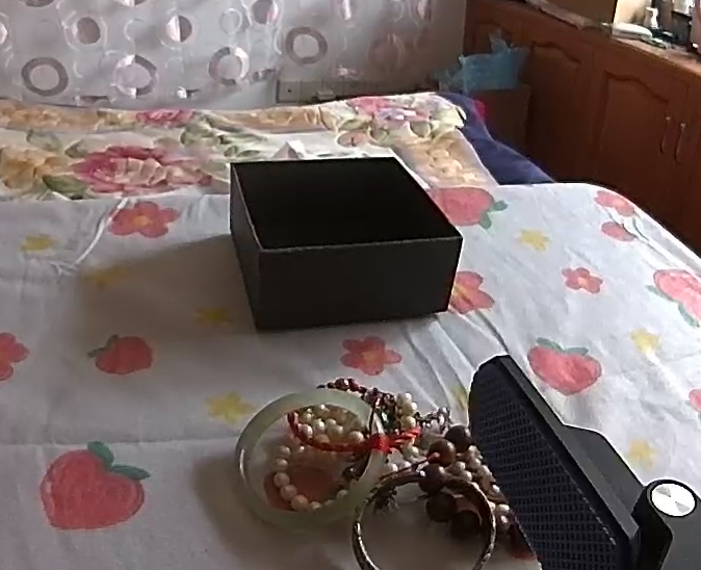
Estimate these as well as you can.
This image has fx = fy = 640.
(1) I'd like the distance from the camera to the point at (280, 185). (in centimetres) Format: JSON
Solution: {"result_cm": 46.4}
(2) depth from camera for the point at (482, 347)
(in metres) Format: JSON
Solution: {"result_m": 0.395}
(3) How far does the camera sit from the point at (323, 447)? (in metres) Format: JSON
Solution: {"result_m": 0.295}
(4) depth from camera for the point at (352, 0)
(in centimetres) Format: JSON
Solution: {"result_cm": 212.3}
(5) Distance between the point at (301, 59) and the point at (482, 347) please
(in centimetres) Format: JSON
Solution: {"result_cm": 200.9}
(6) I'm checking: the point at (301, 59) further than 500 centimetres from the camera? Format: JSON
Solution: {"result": false}
